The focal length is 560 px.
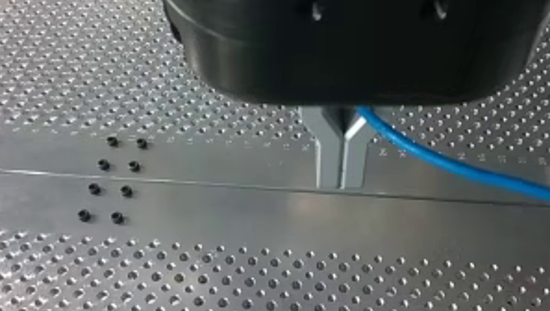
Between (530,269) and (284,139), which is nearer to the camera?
(530,269)

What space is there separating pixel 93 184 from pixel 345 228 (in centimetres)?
24.2

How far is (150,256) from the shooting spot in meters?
0.499

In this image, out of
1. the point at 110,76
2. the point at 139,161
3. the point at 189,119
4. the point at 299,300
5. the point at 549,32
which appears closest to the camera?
the point at 299,300

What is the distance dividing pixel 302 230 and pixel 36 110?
1.051 ft

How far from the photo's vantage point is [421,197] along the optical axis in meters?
0.534

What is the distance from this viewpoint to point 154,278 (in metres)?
0.489

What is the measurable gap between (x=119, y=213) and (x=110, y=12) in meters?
0.316

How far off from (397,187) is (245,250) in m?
0.160

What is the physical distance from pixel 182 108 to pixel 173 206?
12.9 cm

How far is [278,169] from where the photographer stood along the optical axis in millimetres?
558

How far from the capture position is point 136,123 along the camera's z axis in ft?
1.968

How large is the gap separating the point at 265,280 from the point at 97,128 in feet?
0.822

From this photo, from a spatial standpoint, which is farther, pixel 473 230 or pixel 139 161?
pixel 139 161

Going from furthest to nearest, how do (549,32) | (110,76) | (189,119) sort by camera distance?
(549,32) > (110,76) > (189,119)

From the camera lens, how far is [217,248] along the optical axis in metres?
0.503

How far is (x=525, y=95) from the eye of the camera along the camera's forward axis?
62.1cm

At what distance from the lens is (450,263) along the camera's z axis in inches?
19.26

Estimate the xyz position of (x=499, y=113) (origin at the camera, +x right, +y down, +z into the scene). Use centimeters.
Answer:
(24.4, -4.5, 60.3)

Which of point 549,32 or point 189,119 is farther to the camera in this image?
point 549,32

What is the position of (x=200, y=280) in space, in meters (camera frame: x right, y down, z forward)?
(-0.063, 0.107, 0.486)

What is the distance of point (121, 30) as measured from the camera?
2.300ft

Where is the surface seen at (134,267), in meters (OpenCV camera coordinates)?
(-0.121, 0.096, 0.492)
